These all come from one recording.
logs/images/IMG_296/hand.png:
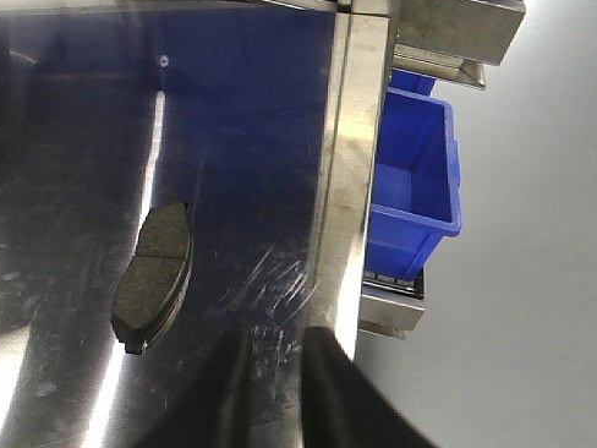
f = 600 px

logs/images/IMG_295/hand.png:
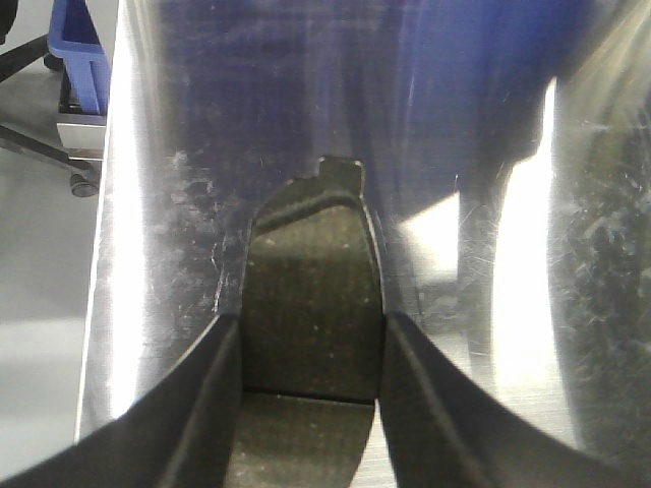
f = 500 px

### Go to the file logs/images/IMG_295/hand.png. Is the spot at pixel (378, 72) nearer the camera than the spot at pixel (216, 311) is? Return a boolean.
False

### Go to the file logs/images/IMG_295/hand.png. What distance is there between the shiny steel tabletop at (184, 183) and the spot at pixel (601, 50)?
Approximately 33.1 centimeters

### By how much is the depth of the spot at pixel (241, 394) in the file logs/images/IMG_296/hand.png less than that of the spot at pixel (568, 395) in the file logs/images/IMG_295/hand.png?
15.5 centimeters

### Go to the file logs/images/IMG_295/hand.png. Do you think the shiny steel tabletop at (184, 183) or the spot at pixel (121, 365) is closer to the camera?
The spot at pixel (121, 365)

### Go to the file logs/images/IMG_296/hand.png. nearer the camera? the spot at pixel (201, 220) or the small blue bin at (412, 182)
The spot at pixel (201, 220)

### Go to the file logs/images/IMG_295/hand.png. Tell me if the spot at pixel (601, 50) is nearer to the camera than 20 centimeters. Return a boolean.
False

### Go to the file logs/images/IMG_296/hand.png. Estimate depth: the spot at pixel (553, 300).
Approximately 137.0 centimeters

